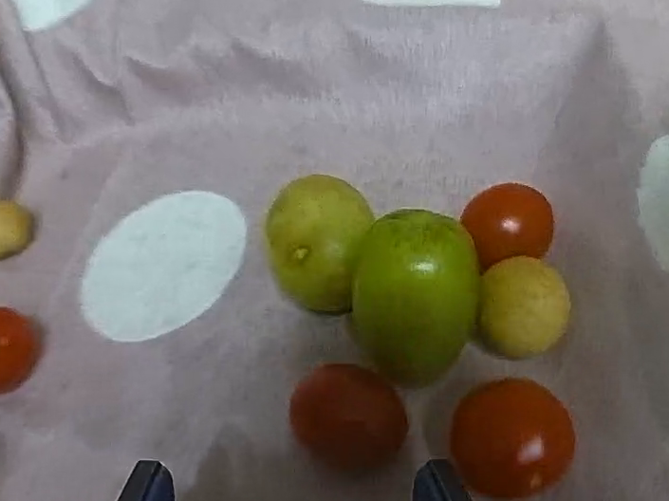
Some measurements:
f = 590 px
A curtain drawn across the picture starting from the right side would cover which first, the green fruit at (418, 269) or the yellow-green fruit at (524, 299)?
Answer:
The yellow-green fruit
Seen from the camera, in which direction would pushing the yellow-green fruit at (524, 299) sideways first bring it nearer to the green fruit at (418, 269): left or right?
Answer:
Left
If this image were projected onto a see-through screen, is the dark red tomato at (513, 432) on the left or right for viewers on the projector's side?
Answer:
Right
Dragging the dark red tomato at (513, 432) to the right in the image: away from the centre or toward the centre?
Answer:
Away from the centre
